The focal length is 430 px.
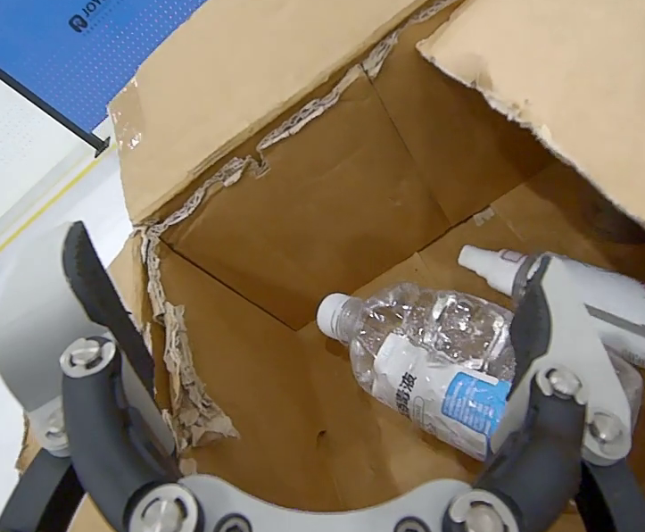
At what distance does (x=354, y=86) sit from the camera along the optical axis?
0.692ft

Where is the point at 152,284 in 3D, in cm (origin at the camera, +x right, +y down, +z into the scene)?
(-9.0, 1.0, 22.7)

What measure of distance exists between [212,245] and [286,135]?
0.270ft

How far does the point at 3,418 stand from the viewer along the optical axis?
178.3 cm

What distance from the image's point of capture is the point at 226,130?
226mm

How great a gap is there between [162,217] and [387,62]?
0.483 ft

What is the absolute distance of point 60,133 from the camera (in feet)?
8.611

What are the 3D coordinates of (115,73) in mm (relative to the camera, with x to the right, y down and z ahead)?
(-1270, -1175, 2490)

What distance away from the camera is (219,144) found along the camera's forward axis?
22.5 cm

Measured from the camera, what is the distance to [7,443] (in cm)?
168.2

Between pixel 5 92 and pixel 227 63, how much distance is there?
2932 mm

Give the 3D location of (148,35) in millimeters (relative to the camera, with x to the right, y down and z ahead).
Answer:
(-1033, -1365, 2397)

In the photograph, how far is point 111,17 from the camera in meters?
2.277

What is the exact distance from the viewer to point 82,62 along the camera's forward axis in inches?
94.09

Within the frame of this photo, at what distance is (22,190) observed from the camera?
2.801 m
